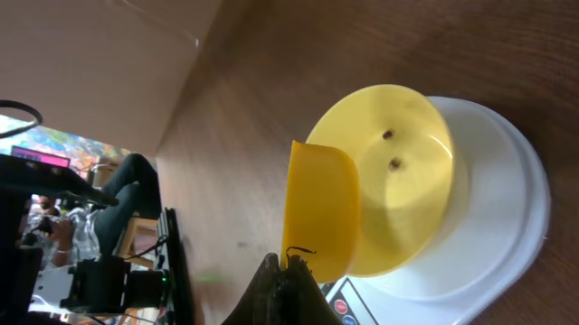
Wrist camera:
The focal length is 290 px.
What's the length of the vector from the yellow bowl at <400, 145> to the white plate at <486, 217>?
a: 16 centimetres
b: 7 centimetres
b: 7 centimetres

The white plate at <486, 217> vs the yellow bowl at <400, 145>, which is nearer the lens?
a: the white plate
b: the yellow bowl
a: the white plate

